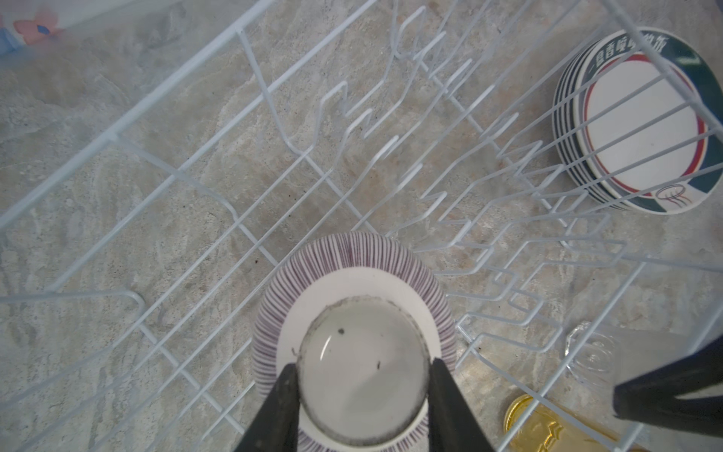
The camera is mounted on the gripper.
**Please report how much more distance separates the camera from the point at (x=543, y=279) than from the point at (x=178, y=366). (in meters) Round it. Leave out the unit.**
0.05

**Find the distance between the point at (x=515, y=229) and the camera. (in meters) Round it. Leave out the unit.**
0.28

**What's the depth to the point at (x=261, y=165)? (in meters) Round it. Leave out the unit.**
0.25

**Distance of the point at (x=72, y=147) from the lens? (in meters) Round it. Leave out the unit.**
0.23

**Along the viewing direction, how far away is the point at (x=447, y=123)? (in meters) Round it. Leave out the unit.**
0.27

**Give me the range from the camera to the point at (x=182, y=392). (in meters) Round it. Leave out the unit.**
0.23

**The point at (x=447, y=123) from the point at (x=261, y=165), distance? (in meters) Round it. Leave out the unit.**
0.20

